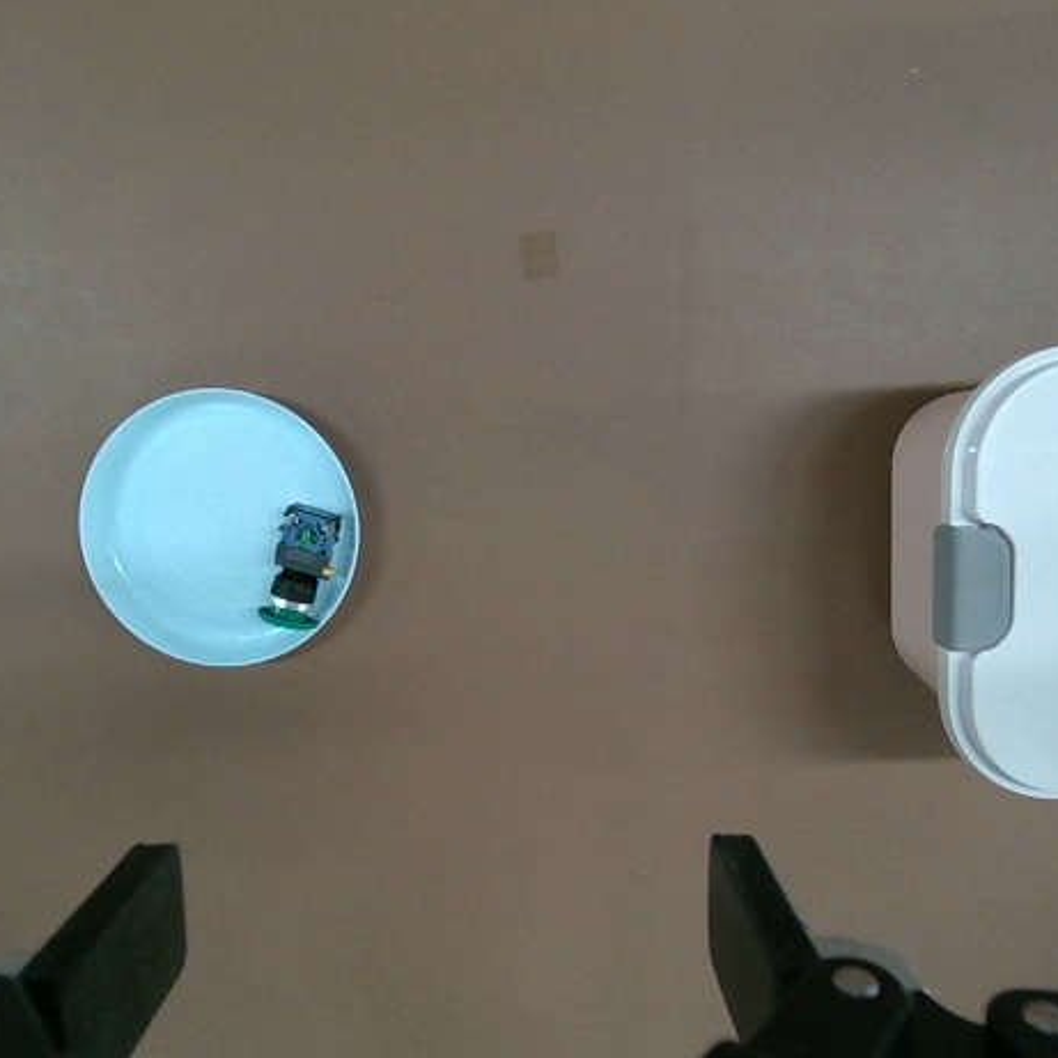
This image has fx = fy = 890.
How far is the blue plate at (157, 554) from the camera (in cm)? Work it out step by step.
Actual span ≈ 18.5 cm
Edge pixels: (79, 527), (359, 527)
Span in the image = 359 - 79 = 280 px
Distance from the camera = focal length · actual span / span in the image = 890 · 18.5 / 280 = 58.8 cm
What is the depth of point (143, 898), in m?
0.13
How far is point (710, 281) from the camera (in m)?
0.58
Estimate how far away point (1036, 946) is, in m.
0.64
